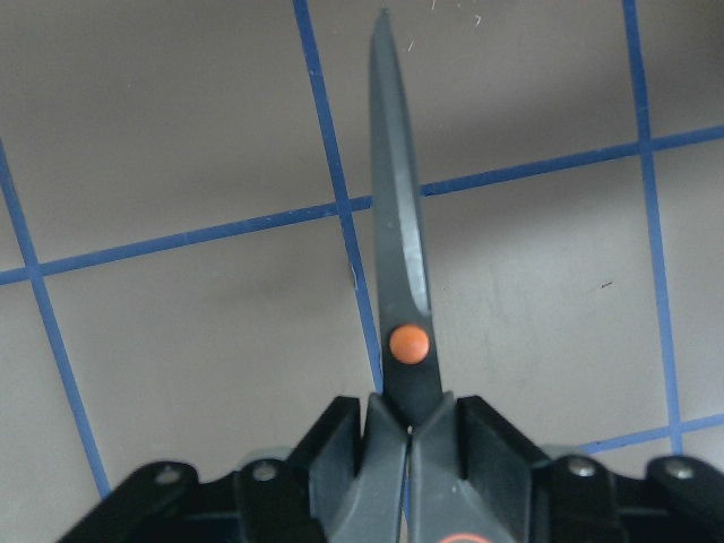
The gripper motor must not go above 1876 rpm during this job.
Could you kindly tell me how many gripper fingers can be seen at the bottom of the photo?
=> Two fingers
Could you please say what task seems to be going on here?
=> Holding a pointed, bladed tool
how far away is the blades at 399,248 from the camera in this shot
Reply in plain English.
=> 5.3 inches, roughly.
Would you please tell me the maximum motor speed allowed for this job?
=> The maximum motor speed allowed is 1876 rpm.
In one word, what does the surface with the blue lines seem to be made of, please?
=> Tile
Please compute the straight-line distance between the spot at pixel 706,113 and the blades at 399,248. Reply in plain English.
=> Close to 15.6 inches.
